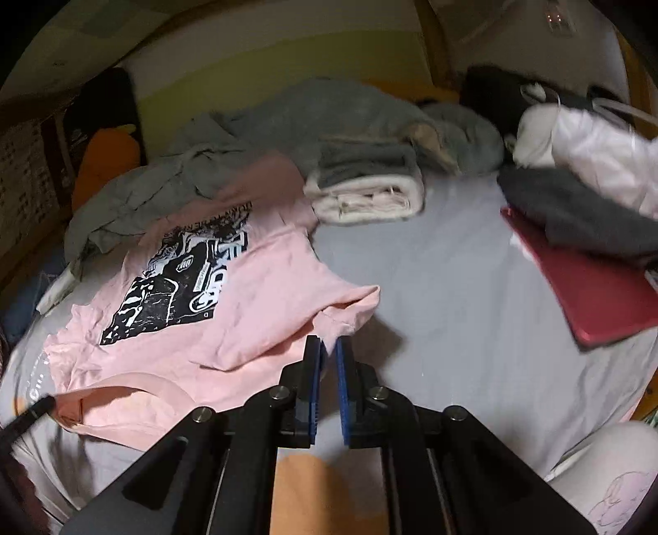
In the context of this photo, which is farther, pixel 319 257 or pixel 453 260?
pixel 319 257

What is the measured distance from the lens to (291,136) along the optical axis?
0.712m

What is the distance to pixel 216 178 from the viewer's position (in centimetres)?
57.6

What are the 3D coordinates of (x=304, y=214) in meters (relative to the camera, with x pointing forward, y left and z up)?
(0.401, 0.039, 0.085)

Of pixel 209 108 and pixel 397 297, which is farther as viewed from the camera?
pixel 209 108

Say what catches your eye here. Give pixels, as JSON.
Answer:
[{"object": "white bag", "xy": [593, 156]}, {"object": "dark garment", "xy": [576, 214]}, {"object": "red flat case", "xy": [593, 288]}]

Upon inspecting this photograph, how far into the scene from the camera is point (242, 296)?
10.11 inches

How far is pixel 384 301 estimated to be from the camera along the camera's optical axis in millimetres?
218

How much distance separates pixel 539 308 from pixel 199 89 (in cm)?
133.2

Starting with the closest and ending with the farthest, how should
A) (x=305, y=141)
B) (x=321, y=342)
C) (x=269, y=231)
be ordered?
1. (x=321, y=342)
2. (x=269, y=231)
3. (x=305, y=141)

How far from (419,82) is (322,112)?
2.254 ft

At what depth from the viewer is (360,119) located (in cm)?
60.1

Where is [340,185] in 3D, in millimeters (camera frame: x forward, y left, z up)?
(366, -17, 122)

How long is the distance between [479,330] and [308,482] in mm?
166

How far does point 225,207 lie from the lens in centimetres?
52.5

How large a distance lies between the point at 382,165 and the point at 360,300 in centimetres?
26.4

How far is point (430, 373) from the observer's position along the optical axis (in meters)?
0.155

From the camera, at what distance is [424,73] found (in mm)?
923
